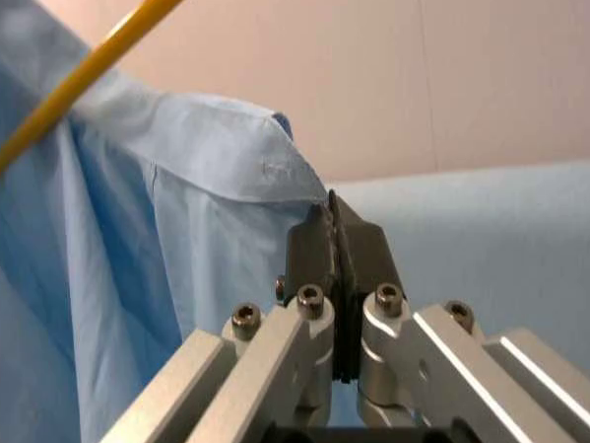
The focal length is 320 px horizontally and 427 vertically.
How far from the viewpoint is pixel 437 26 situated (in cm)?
49.1

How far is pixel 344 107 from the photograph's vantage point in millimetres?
616

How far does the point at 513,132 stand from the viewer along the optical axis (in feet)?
1.54

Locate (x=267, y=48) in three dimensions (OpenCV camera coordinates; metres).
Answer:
(-0.060, -0.280, 0.692)

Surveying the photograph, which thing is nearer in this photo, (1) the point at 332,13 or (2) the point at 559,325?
(2) the point at 559,325

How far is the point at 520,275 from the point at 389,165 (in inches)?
10.60

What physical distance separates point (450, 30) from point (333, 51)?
8.04 inches

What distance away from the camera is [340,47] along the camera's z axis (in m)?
0.59

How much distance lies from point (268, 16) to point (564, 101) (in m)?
0.53

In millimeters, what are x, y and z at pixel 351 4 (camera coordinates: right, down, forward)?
(98, -285, 559)

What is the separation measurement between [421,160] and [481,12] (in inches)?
7.44

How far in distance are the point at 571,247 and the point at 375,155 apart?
32.3 cm

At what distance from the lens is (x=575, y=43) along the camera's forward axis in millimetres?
403

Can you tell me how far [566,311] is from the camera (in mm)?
374

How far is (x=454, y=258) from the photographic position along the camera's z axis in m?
0.46

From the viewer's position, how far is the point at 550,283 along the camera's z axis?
0.38 meters

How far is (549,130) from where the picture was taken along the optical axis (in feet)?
1.45

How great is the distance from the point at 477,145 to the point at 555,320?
21.9 centimetres

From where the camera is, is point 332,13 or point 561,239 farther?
point 332,13

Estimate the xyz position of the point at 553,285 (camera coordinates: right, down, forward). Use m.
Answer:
(0.311, 0.058, 0.380)

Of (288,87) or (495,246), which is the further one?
(288,87)
